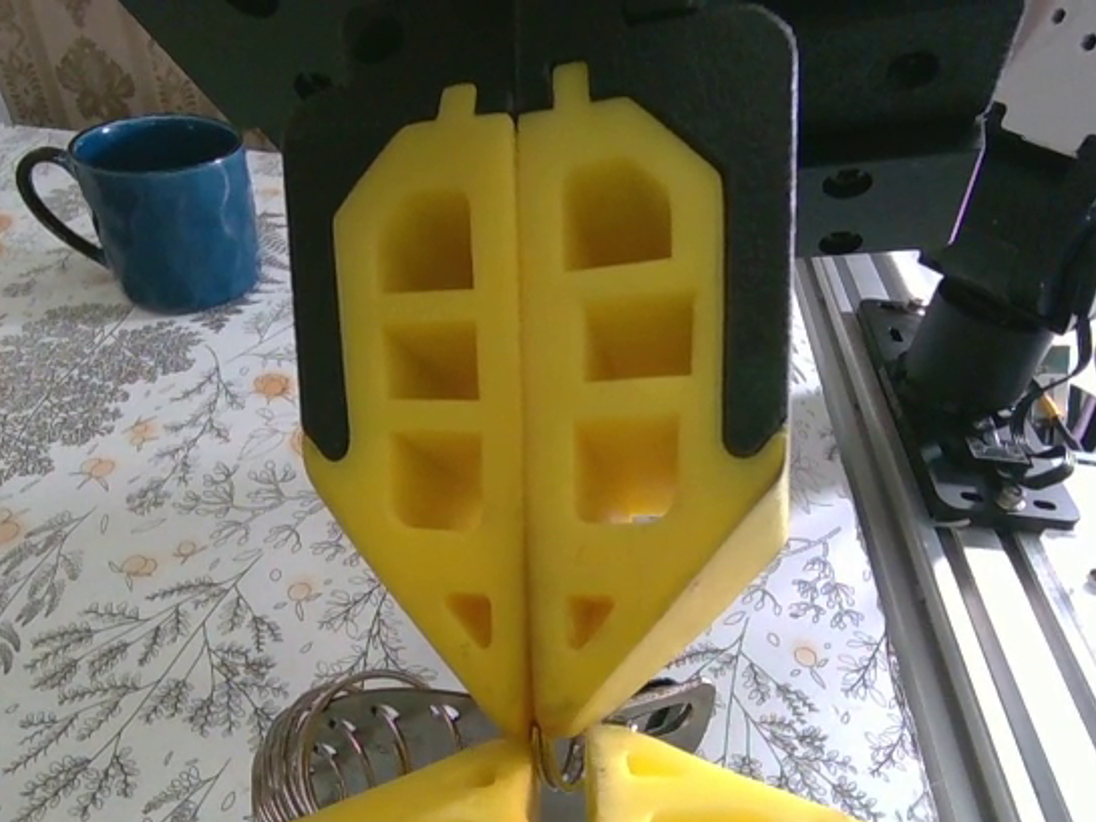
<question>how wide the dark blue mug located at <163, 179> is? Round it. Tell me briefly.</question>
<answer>Roughly 12 centimetres.</answer>
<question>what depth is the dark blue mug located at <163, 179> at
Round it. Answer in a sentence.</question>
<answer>I'd say 39 centimetres.</answer>
